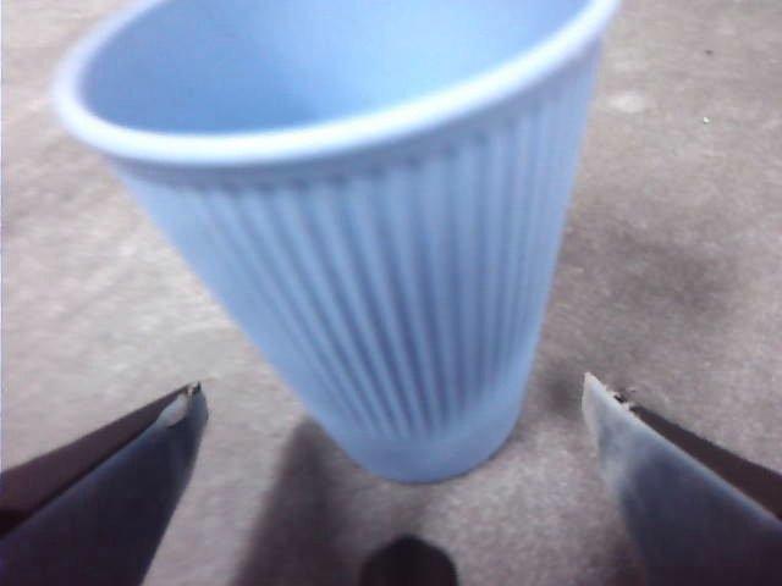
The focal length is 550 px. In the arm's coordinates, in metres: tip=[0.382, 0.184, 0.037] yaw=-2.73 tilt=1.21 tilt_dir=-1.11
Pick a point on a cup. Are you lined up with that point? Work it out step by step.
Cup: pixel (356, 233)
Where the gripper would land, going straight down: (409, 449)
Offset right in the picture: about 0.002 m
Offset up in the picture: about -0.027 m, ignoring height (the point only appears above the landing spot because of the viewpoint)
Picture right, in the arm's axes = (cos(yaw), sin(yaw)) = (cos(-2.73), sin(-2.73)) = (-0.916, -0.400)
Picture up, in the arm's axes = (-sin(yaw), cos(yaw)) = (0.400, -0.916)
Move = offset right * picture right + offset up * picture up = 0.002 * (-0.916, -0.400) + (-0.027) * (0.400, -0.916) = (-0.013, 0.024) m
Target = tip + move = (0.382, 0.184) + (-0.013, 0.024) = (0.369, 0.208) m
Distance to move = sqrt((-0.013)^2 + 0.024^2) = 0.027 m
Lined up (within 0.02 m)? 0.027 >= 0.02, so no
